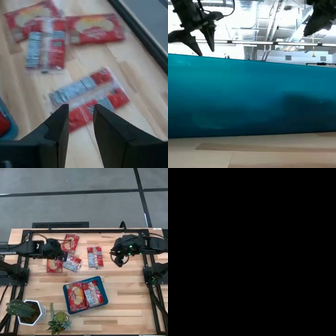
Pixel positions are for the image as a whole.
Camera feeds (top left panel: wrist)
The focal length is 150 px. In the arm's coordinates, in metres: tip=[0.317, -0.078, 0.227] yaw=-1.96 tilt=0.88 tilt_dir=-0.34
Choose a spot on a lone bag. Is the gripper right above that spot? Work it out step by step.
Lone bag: at (88, 95)
Going straight down, the gripper lands at: (77, 149)
Gap right in the image ≈ 0.028 m
Gap up in the image ≈ 0.115 m
Image right, in the arm's axes = (cos(yaw), sin(yaw)) = (cos(-1.96), sin(-1.96)) = (-0.379, -0.925)
Image up, in the arm's axes = (-sin(yaw), cos(yaw)) = (0.925, -0.379)
Move = gap right · image right + gap up · image up = 0.028 · (-0.379, -0.925) + 0.115 · (0.925, -0.379) = (0.096, -0.069) m
Goal = tip + move = (0.317, -0.078) + (0.096, -0.069) = (0.413, -0.147) m
Length of the move = √(0.096² + (-0.069)²) = 0.118 m
Lined up (within 0.02 m)? 0.118 ≥ 0.02, so no
